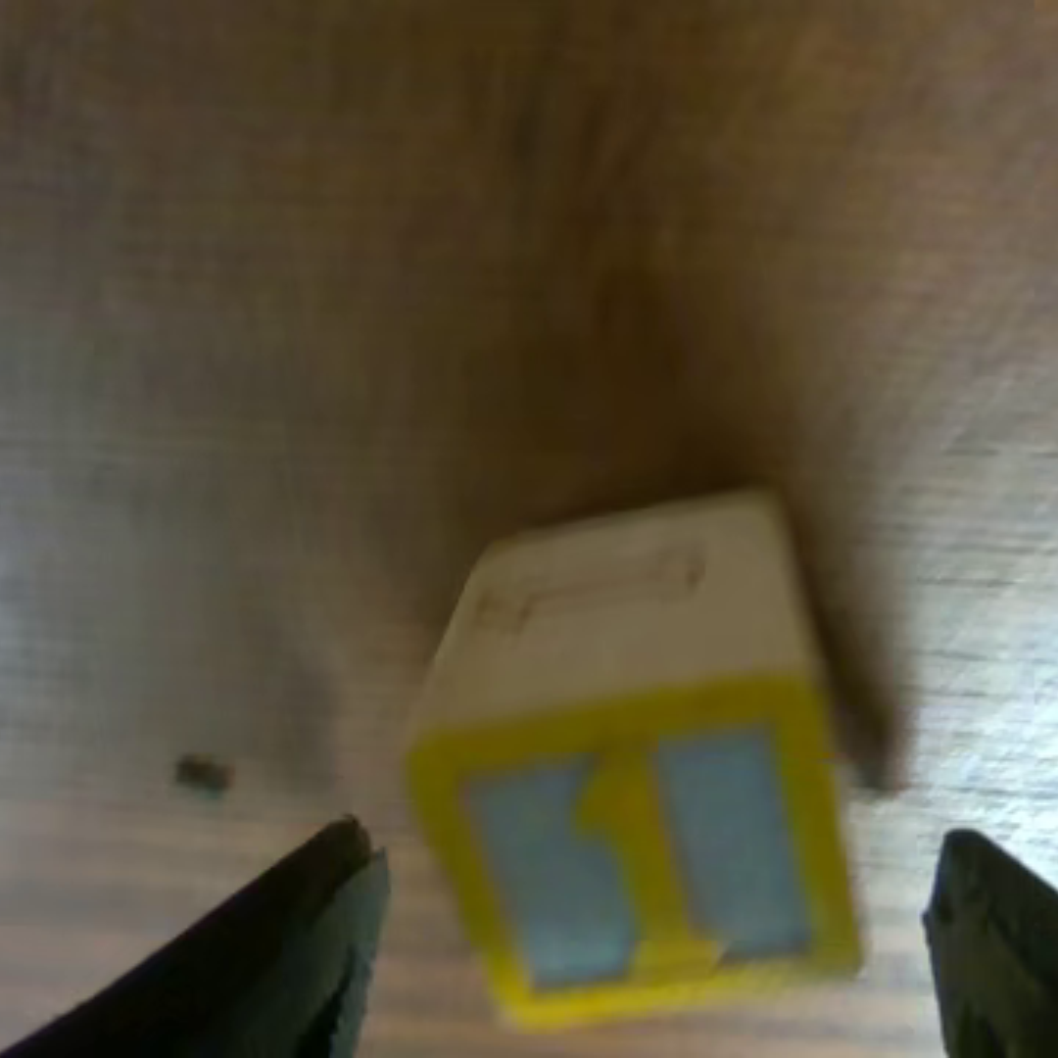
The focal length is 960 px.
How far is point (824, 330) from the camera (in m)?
0.085
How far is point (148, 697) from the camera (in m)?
0.101
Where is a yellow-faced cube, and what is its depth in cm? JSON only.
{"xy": [621, 750], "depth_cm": 6.8}
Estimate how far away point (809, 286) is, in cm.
8.4
